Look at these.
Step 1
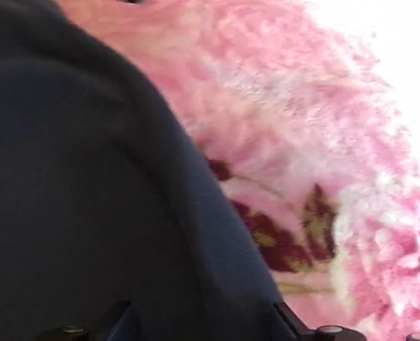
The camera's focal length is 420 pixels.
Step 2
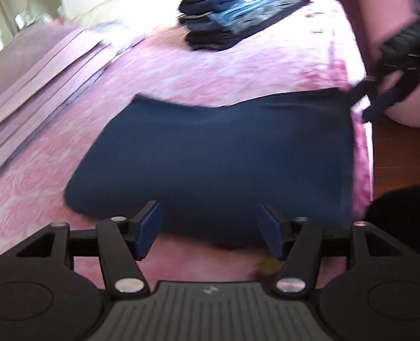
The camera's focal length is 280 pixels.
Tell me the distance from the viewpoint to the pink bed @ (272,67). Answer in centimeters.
45.7 cm.
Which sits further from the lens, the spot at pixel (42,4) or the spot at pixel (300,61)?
The spot at pixel (42,4).
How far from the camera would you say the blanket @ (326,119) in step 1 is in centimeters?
25.8 cm.
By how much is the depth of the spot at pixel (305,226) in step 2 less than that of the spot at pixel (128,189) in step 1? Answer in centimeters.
9.5 cm.
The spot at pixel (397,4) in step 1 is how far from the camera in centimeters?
36.4 cm.
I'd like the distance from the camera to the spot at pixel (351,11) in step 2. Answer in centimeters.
72.8 cm.
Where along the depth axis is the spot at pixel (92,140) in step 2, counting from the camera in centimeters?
53.6 cm.
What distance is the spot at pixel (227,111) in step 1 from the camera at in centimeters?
24.3 cm.
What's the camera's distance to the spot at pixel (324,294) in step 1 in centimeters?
20.1 cm.
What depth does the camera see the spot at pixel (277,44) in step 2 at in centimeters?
52.7 cm.
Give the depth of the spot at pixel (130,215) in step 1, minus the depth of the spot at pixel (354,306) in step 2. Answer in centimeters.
13.4 cm.
